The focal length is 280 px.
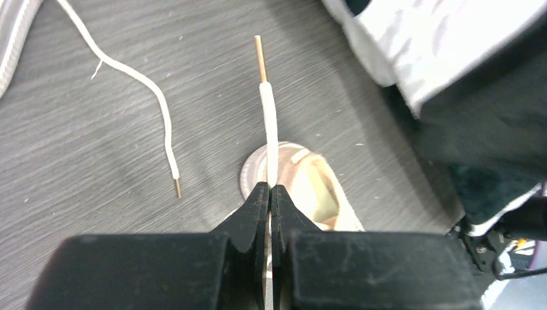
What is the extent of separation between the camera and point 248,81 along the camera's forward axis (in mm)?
308

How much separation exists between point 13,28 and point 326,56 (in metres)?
0.309

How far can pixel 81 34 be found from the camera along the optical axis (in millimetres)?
252

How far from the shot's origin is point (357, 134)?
1.161ft

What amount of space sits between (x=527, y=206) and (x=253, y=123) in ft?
1.330

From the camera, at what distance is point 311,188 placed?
24.1 centimetres

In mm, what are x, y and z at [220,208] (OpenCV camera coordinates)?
(-53, 52, 280)

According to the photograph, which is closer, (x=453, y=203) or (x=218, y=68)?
(x=218, y=68)

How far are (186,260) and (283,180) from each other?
0.202 meters

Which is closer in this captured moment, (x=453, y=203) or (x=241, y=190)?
(x=241, y=190)

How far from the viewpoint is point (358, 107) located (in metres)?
0.360

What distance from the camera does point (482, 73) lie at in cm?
17.2

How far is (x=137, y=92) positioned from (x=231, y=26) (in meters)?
0.126

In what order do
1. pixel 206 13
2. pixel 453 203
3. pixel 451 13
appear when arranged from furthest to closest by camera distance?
pixel 453 203
pixel 206 13
pixel 451 13

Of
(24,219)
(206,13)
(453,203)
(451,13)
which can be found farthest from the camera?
(453,203)

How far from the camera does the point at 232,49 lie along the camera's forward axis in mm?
305

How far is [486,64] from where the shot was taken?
6.73 inches

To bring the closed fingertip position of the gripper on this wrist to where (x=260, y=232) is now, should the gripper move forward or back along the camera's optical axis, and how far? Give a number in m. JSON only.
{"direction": "back", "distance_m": 0.063}

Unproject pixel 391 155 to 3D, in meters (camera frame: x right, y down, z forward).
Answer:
(0.158, -0.002, 0.371)

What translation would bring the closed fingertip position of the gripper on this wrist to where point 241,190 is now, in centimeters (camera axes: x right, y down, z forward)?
(-3.0, 1.7, 13.7)

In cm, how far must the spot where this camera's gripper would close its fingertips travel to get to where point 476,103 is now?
14.5

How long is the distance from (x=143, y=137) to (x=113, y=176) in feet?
0.142

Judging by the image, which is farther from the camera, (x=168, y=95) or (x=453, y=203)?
(x=453, y=203)

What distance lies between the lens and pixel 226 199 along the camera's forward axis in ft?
0.930

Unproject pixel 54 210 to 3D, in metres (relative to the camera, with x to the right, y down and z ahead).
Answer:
(-0.182, 0.045, 0.229)

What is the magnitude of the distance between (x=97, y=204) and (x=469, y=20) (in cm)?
37.9

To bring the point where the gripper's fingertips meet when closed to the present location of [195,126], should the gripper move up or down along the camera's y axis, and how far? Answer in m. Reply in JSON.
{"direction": "up", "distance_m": 0.048}
